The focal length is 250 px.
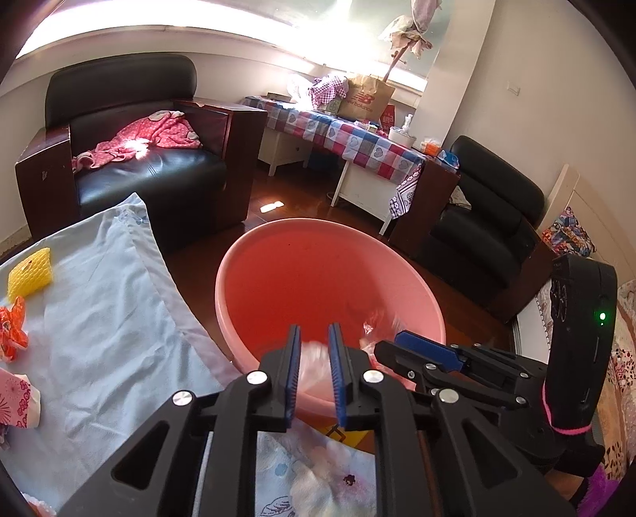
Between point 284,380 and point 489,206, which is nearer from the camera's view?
point 284,380

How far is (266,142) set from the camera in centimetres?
152.0

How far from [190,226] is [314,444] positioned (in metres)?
0.881

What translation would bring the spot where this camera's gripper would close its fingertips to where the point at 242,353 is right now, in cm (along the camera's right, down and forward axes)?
(-4.7, 1.8, 1.5)

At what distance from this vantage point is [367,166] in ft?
4.037

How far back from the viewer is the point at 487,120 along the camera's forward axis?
47.25 inches

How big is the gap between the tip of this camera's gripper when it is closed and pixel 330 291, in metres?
0.208

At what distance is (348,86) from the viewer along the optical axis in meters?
1.317

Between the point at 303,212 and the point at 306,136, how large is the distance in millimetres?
488

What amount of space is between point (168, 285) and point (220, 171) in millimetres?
714

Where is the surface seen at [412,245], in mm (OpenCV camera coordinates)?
(529, -134, 1264)

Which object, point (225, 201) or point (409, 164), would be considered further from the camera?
point (409, 164)

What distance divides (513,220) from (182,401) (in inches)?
70.51

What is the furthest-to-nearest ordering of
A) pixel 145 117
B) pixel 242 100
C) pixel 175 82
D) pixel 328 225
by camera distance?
pixel 242 100 > pixel 175 82 > pixel 145 117 > pixel 328 225

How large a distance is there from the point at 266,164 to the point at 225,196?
91.1cm

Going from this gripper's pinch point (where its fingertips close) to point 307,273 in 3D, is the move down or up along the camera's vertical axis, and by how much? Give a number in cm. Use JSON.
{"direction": "up", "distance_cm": 3.1}

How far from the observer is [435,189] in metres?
1.056

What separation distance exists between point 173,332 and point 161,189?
0.659 metres

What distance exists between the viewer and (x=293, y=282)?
12.29 inches

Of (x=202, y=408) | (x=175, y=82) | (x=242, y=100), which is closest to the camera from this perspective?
(x=202, y=408)

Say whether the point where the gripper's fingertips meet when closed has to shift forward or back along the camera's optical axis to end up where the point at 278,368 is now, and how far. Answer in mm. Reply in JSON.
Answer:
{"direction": "back", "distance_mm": 43}

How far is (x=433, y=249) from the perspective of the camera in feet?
3.932

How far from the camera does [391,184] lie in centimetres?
123.9

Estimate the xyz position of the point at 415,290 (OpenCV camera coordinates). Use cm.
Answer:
(11.7, 2.4, 27.2)

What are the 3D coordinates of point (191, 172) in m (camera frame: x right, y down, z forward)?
(-0.421, -0.331, 0.705)

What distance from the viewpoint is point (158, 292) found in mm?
189

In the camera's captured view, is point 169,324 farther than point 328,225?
No
